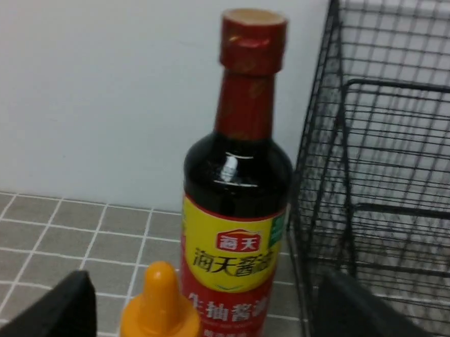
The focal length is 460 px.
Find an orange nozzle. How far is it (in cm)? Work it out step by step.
Location: (159, 320)
Edges: (122, 313), (198, 313)
Apparent size = 198 - 122 = 76 px
True size ≈ 2.9 cm
Distance = focal length * true size / apparent size = 460 * 2.9 / 76 = 17.6 cm
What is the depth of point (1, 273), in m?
0.413
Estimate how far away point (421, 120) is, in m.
0.411
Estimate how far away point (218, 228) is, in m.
0.255
